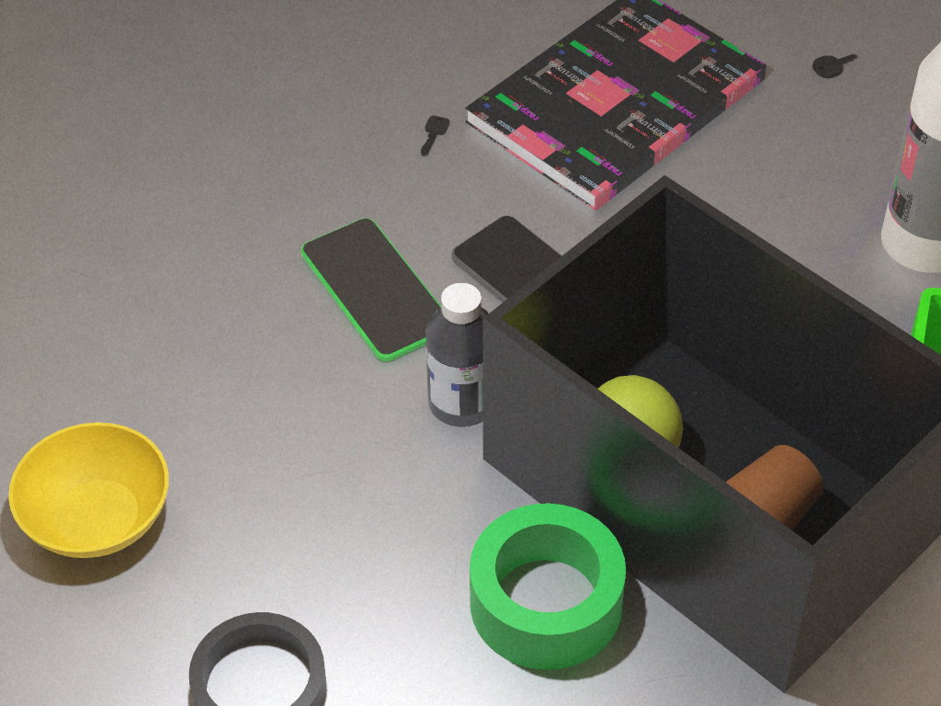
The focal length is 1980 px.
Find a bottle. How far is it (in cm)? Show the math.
Position in the image: (456, 357)
Edges: (427, 353), (482, 356)
Size in the image = √((482 - 427)² + (356 - 353)²) = 55 px
Actual size ≈ 4.3 cm
Depth = focal length · actual size / size in the image = 1980 · 4.3 / 55 = 154.8 cm
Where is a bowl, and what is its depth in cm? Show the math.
Position in the image: (89, 489)
Edges: (9, 490), (166, 490)
Size in the image = 166 - 9 = 157 px
Actual size ≈ 11.7 cm
Depth = focal length · actual size / size in the image = 1980 · 11.7 / 157 = 147.6 cm
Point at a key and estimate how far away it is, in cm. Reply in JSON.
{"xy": [434, 131], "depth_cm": 177.9}
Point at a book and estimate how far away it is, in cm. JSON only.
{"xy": [615, 97], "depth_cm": 178.4}
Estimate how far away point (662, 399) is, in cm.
149.2
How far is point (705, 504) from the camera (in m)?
1.344
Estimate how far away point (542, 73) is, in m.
1.806
